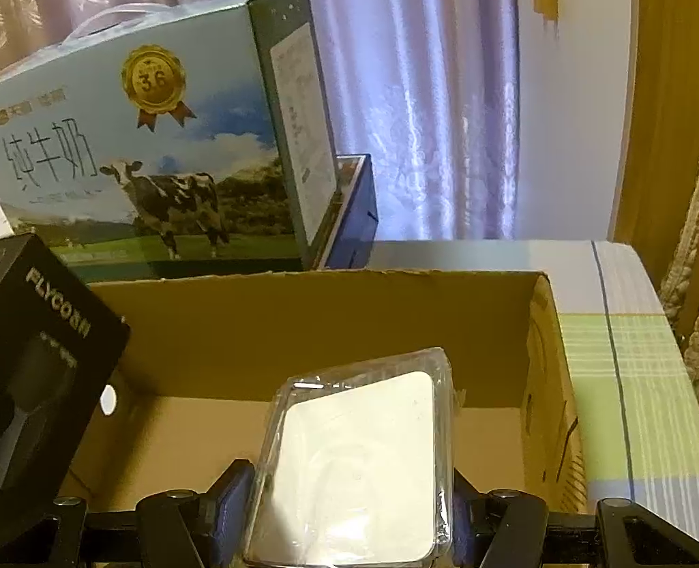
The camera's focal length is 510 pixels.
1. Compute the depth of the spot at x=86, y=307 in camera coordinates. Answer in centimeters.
about 20.9 centimeters
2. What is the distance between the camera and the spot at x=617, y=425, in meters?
about 0.336 meters
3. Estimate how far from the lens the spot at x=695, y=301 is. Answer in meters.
about 0.468 meters
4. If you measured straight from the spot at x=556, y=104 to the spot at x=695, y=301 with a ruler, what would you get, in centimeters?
about 43.5 centimeters
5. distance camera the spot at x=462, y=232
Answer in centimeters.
about 145.9 centimeters
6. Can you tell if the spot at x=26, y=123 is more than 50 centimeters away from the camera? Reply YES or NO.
NO
